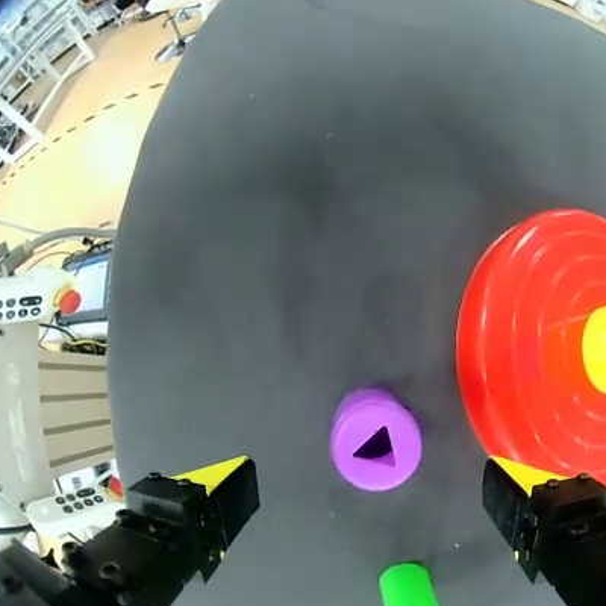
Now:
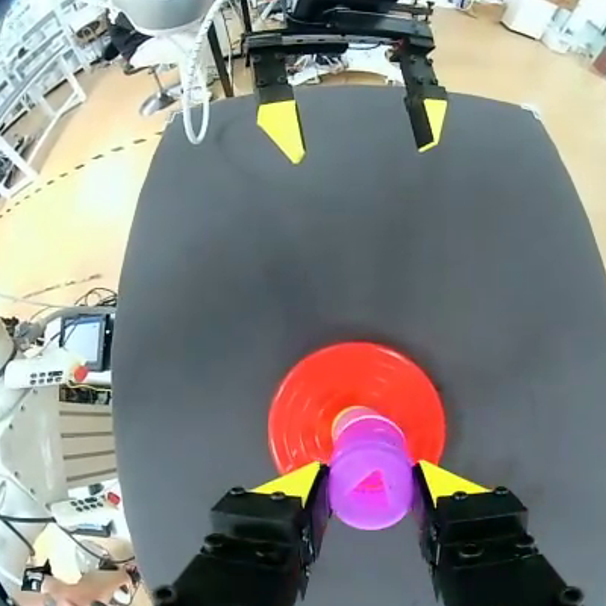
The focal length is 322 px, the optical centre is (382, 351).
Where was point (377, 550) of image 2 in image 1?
hidden
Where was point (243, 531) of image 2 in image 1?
on the gripper
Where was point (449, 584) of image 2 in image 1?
on the gripper
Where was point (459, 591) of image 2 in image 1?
on the gripper
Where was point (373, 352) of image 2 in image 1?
out of view
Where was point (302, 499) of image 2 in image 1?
on the gripper
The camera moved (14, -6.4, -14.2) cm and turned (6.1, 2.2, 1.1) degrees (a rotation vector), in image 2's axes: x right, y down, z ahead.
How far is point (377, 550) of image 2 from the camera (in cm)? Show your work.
Same point in image 1: hidden, so can't triangulate
Depth by eye ≈ 28.8 cm
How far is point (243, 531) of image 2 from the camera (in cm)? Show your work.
Same point in image 1: it moves with the camera, so can't triangulate
Depth by eye ≈ 8.1 cm
